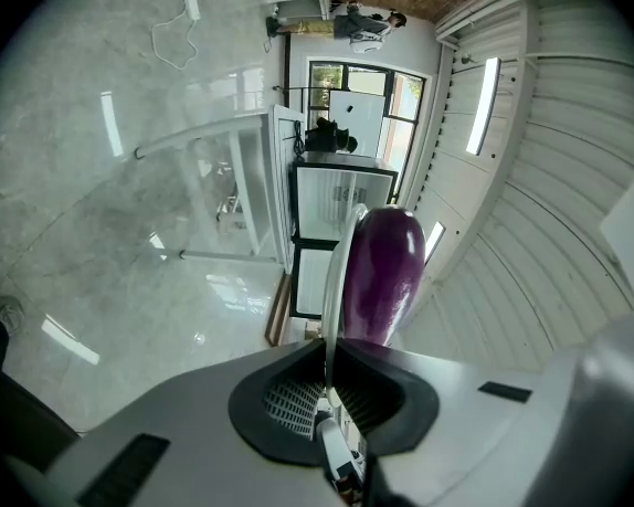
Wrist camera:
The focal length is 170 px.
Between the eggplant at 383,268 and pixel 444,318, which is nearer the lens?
eggplant at 383,268
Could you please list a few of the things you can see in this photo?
An eggplant, gripper jaws, a table, windows, ceiling lights and a person.
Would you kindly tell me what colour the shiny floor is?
The shiny floor is grey.
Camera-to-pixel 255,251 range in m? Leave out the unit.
0.98
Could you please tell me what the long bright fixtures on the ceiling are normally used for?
They are normally used to light up the room.
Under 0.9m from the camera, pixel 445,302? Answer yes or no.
no
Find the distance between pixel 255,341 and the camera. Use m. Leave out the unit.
2.34
